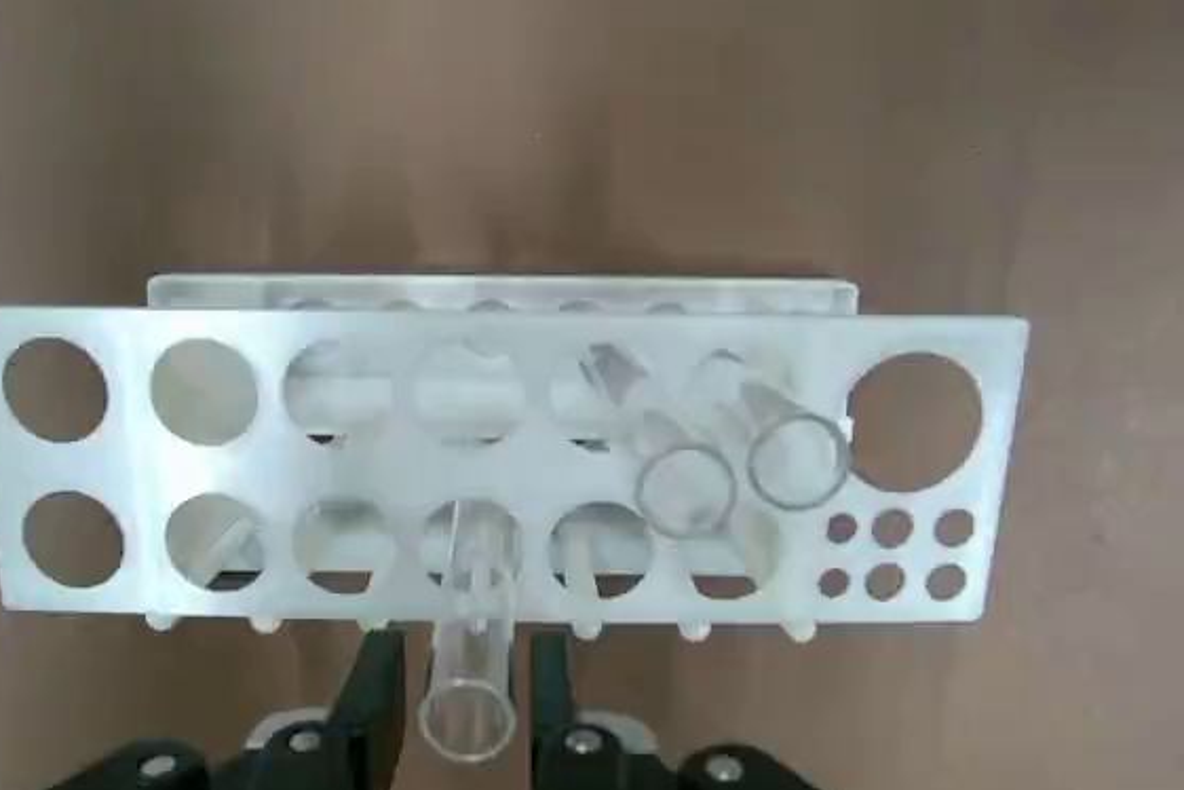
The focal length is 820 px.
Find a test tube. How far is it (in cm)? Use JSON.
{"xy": [469, 721], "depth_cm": 13.1}
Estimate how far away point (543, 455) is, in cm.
17.4
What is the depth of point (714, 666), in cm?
29.3
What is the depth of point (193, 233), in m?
0.260
